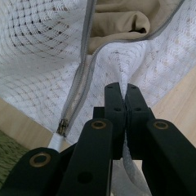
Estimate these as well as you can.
From the camera's viewpoint, the farther of the spot at (89, 149) and the grey zipper located at (76, 87) is the grey zipper located at (76, 87).
Comparing how far the spot at (8, 139) and the spot at (52, 157) are from the camera, the nearer is the spot at (52, 157).
The vector from the grey zipper located at (76, 87) to the spot at (89, 149) has a length of 12.3 centimeters.
Along the camera's viewing axis, the spot at (153, 131) is 7.0 centimeters out.
Comparing the spot at (13, 175) with the spot at (171, 107), the object at greater depth is the spot at (171, 107).
As the crow flies, the spot at (8, 139) to the spot at (52, 157) is 15.1 centimeters.
